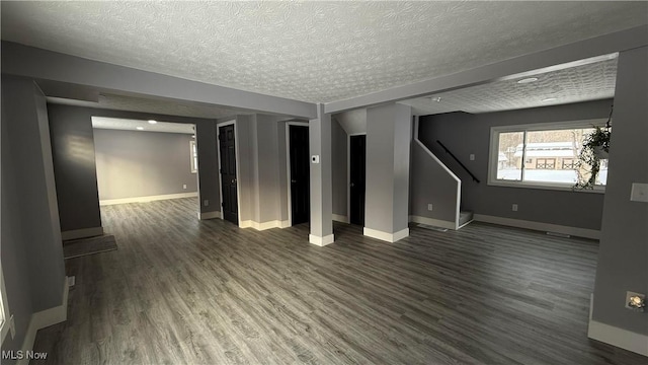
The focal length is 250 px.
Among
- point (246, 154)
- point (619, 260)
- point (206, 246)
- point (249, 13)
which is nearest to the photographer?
point (249, 13)

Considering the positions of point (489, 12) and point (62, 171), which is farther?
point (62, 171)

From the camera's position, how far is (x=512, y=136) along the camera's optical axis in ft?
17.2

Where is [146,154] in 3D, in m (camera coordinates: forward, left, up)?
(8.17, 5.79, 0.91)

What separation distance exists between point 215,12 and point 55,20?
99 centimetres

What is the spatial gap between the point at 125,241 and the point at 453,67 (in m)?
5.47

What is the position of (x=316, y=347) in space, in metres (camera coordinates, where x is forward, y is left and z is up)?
(1.92, 0.06, -1.26)

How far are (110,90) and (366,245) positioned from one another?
365 cm

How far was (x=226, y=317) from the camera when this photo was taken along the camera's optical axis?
2287 mm

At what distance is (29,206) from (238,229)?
3.18 metres

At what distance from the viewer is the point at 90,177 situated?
4.68 m

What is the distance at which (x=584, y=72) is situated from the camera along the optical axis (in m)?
2.80

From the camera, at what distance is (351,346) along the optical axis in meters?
1.92

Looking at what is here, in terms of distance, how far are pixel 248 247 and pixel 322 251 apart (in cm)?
121

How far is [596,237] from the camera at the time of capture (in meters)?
4.28

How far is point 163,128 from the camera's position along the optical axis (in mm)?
7367

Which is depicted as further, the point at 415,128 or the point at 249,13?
the point at 415,128

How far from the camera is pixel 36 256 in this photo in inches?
83.4

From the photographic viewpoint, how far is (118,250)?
12.8ft

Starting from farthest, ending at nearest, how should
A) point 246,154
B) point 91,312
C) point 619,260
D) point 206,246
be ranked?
1. point 246,154
2. point 206,246
3. point 91,312
4. point 619,260

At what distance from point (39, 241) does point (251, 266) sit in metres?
2.00

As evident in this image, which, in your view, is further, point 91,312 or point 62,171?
point 62,171

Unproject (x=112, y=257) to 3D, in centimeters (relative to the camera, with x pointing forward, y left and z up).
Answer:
(366, 309, -109)
